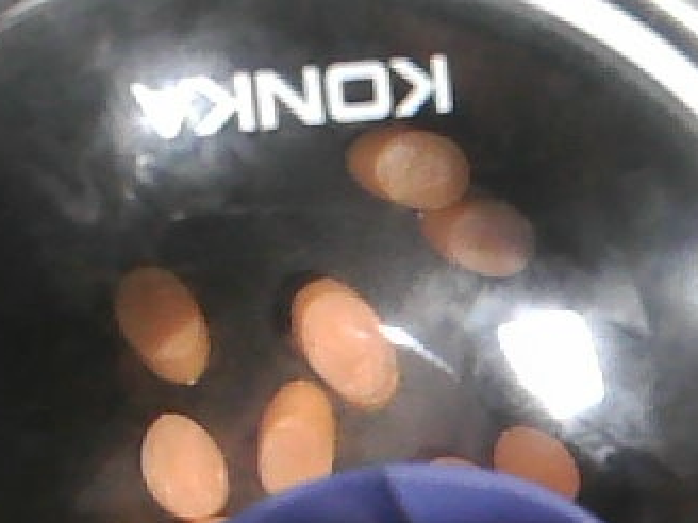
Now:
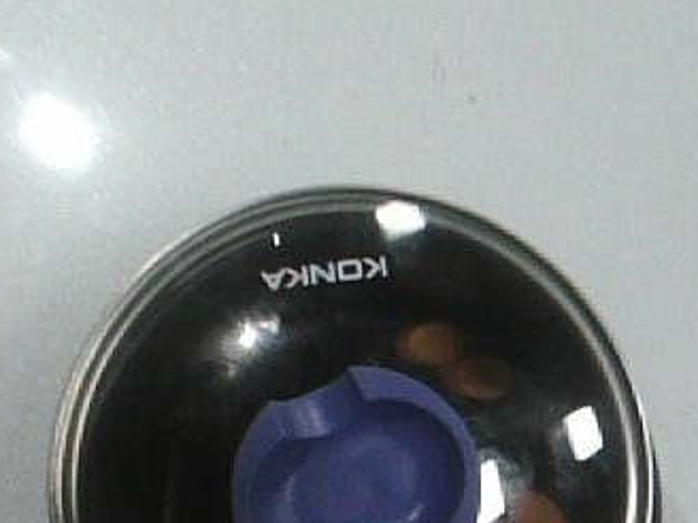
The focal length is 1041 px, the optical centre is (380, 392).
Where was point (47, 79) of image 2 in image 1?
out of view
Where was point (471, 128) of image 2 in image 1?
out of view
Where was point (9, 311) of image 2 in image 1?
out of view
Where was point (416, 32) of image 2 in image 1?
out of view
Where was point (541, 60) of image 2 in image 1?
out of view
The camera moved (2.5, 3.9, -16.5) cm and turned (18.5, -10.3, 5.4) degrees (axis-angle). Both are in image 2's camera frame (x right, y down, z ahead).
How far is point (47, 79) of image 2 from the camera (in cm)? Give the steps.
Match in image 1: out of view, so can't triangulate
Depth ≈ 41.6 cm
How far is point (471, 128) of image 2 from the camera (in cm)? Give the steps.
Match in image 1: out of view, so can't triangulate
Depth ≈ 41.2 cm
